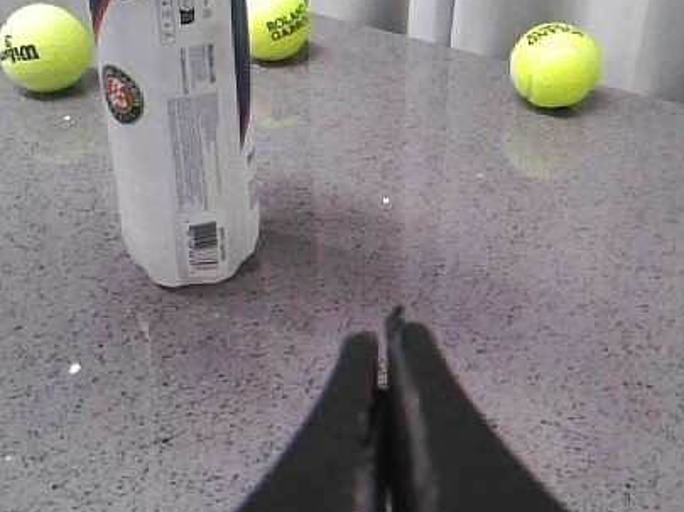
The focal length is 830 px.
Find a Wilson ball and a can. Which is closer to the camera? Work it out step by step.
Wilson ball: at (43, 46), depth ≈ 62.3 cm
Can: at (173, 48), depth ≈ 37.5 cm
Comparison: 37.5 < 62.3
Closer to the camera: can
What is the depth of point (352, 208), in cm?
52.6
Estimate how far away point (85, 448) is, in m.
0.358
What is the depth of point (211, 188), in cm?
42.3
